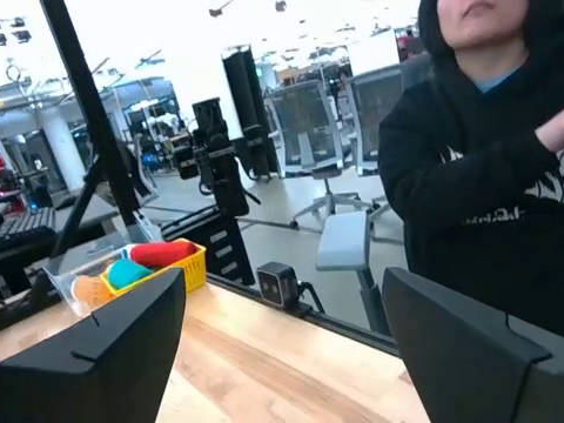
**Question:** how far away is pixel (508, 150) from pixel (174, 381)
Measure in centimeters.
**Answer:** 53 cm.

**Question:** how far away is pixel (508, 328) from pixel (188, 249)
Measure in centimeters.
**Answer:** 58 cm.

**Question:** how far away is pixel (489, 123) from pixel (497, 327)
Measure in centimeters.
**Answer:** 63 cm.

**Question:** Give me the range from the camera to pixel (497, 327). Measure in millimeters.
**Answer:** 73 mm.

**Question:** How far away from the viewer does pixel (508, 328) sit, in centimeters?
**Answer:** 7 cm.

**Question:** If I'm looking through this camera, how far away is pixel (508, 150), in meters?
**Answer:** 0.55 m.

